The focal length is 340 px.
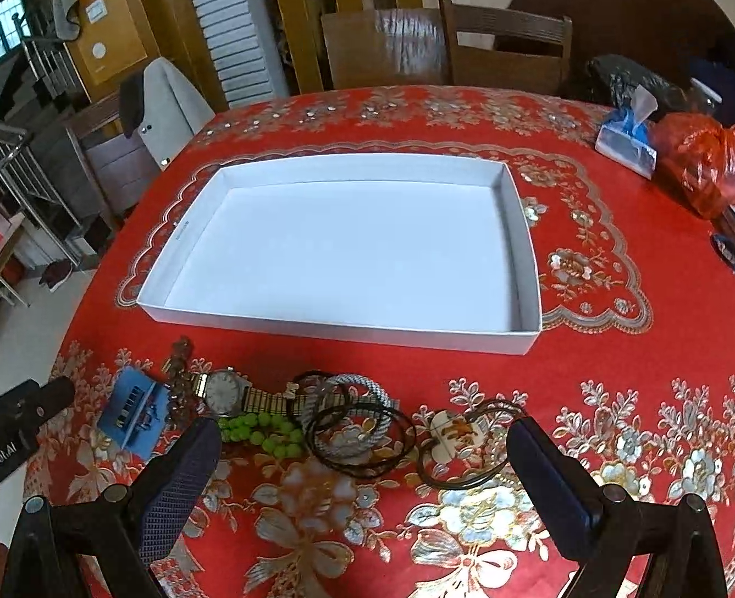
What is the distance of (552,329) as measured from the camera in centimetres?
24.0

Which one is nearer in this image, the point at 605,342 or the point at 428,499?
the point at 428,499

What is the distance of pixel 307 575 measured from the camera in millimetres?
157

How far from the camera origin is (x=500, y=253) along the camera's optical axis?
0.287 m

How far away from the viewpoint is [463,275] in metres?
0.275

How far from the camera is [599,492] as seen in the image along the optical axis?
0.192ft

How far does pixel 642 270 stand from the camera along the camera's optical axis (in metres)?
0.264

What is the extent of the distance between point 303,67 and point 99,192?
0.782 meters

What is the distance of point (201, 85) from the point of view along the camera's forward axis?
35.63 inches

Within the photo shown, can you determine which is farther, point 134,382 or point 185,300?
point 185,300

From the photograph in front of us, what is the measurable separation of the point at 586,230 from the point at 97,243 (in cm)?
243.6

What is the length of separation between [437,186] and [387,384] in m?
0.227

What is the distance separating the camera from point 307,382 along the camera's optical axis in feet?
0.774

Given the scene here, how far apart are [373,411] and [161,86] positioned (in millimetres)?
949

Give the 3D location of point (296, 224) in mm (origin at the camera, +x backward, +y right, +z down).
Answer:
(-334, -72, -77)

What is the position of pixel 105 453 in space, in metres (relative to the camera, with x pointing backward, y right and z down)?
(-0.209, -0.233, 0.132)

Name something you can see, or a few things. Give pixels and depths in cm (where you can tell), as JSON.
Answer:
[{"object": "empty white tray", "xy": [345, 332], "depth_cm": 23.7}, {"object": "tissue pack", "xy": [625, 142]}, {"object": "orange plastic bag", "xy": [702, 164]}, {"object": "green bead bracelet", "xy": [263, 428]}, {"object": "gold-band watch", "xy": [224, 387]}, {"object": "cord", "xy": [452, 431]}]

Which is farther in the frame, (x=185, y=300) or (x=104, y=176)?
(x=104, y=176)
